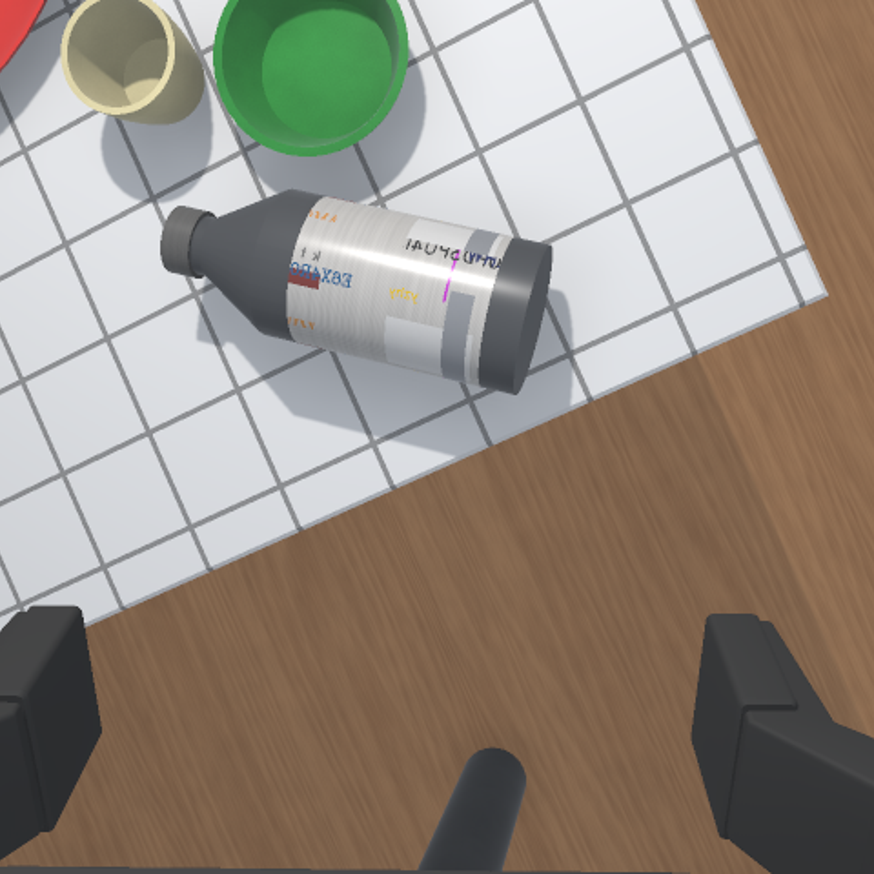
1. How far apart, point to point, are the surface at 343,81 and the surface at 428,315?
Approximately 138 mm
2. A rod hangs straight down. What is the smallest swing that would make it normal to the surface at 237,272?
Approximately 36 deg
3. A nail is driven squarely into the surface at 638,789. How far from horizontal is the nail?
Approximately 90 deg
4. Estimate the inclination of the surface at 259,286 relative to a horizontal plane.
Approximately 23 deg
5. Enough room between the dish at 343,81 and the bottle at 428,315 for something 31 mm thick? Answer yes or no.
No
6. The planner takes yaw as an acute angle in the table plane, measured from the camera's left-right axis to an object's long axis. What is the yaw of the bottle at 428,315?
Approximately 13 deg
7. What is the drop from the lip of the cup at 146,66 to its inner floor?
Approximately 39 mm
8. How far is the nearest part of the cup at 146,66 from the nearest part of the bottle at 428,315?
Approximately 42 mm
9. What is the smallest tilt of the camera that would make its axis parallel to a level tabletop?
Approximately 78 deg
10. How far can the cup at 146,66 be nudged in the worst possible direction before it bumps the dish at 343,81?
Approximately 10 mm
